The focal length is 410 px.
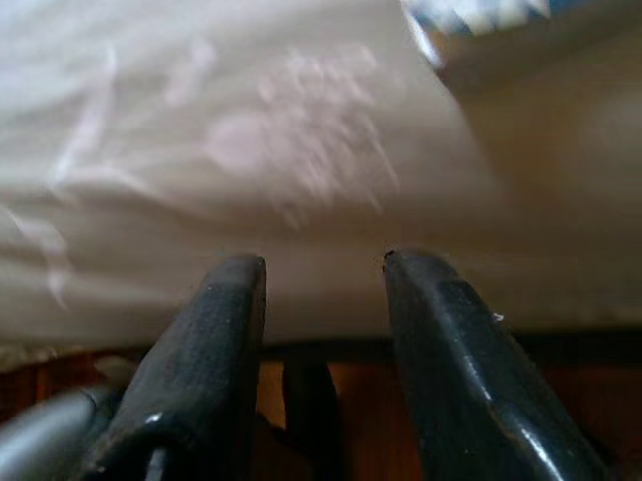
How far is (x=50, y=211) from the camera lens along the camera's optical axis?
0.20m

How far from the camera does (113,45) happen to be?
17.1 cm

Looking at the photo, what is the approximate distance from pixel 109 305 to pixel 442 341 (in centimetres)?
20.3

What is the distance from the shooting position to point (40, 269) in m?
0.22

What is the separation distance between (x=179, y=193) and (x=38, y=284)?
12.9 centimetres

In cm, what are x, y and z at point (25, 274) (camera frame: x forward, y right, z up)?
(22.6, -16.5, -2.1)

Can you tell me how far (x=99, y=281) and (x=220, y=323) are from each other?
17.3 centimetres

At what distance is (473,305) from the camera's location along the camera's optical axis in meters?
0.07

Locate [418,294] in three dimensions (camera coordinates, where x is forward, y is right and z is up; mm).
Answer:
(73, 19, -11)

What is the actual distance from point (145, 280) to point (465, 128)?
0.520 feet

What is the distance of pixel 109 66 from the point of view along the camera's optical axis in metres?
0.17

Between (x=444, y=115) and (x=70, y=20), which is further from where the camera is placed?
(x=70, y=20)

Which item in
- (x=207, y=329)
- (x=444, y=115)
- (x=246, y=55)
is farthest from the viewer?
(x=246, y=55)

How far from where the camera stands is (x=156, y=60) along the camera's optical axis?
0.520 ft

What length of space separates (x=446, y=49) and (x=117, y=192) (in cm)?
14.3

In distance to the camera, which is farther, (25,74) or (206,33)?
(25,74)

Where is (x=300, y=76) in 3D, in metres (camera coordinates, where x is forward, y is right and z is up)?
(0.130, -0.005, 0.053)

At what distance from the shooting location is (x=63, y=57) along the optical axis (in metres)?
0.19

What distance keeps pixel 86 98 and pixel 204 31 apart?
0.07m

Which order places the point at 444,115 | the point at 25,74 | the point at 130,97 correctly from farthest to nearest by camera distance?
1. the point at 25,74
2. the point at 130,97
3. the point at 444,115

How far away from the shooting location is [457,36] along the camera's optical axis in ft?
0.33

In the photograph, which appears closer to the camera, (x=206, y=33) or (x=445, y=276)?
(x=445, y=276)

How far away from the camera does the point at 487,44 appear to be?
9.9 cm
